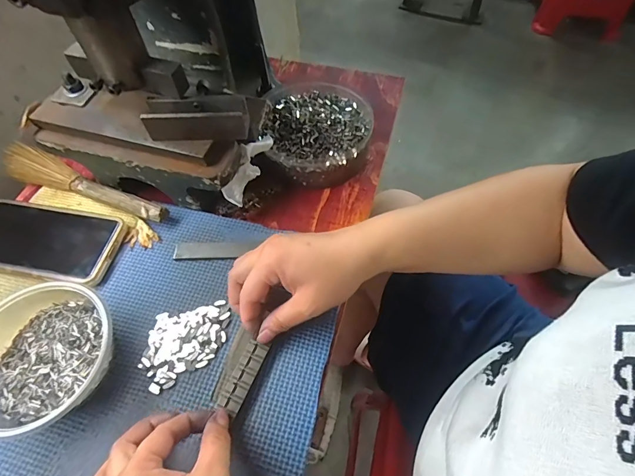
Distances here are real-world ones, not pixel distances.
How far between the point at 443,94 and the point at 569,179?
5.439ft

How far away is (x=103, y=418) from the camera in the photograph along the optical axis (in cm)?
30.1

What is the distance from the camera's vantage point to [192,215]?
0.402 metres

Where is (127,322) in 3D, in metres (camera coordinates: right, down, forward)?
(-0.173, 0.078, 0.339)

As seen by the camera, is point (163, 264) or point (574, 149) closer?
point (163, 264)

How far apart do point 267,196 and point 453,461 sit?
30.1 centimetres

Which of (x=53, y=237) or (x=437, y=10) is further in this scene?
(x=437, y=10)

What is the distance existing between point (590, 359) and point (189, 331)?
290mm

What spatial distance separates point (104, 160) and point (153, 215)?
0.072m

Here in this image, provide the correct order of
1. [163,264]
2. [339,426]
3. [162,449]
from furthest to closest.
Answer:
[339,426], [163,264], [162,449]

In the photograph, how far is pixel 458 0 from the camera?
2.017 m

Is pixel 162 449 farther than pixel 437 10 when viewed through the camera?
No

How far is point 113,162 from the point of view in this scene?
14.55 inches

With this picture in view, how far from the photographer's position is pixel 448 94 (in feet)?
5.858

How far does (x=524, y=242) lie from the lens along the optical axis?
0.315 metres

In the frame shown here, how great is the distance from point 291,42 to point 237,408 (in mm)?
899

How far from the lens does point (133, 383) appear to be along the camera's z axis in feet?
1.024

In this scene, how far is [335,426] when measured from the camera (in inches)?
38.48

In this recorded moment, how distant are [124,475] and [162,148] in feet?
0.861

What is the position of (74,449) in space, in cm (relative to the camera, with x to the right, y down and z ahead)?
(-19.0, 16.5, 29.0)

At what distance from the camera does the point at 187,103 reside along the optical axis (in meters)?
0.341

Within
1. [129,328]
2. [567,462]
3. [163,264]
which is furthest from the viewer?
[163,264]

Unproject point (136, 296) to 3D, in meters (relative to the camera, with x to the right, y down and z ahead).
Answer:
(-0.172, 0.056, 0.354)
